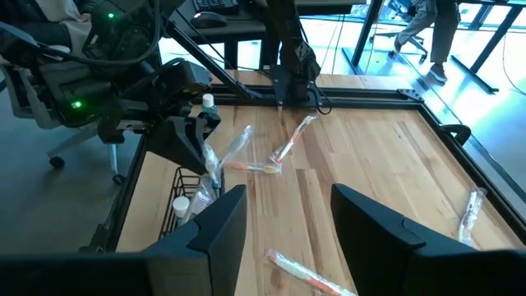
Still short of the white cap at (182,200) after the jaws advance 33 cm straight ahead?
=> No
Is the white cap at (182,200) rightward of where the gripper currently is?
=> No
